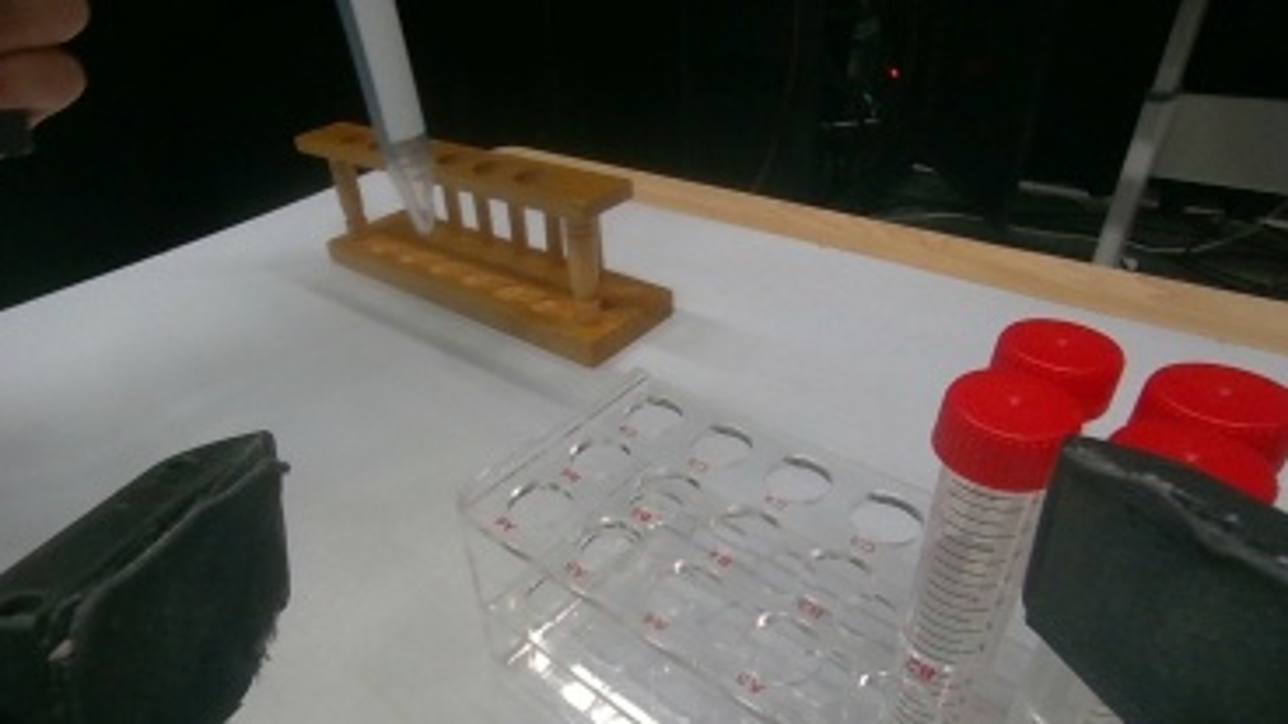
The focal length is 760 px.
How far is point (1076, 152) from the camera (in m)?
1.801
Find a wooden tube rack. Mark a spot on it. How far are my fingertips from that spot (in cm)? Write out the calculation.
Where the fingertips would meet: pixel (636, 477), depth ≈ 11.2 cm
Wooden tube rack: pixel (509, 260), depth ≈ 45.5 cm
Ahead = object depth − fingertip depth = 45.5 − 11.2 = 34.3 cm
Right of the fingertips ≈ -4.8 cm
Down from the fingertips ≈ -10.5 cm
Straight-line distance = √(ahead² + right² + down²) = √(34.3² + (-4.8)² + (-10.5)²) = 36.2 cm
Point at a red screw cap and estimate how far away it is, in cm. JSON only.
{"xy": [1219, 396], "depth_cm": 12.1}
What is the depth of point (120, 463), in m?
0.353
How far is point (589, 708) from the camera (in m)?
0.229
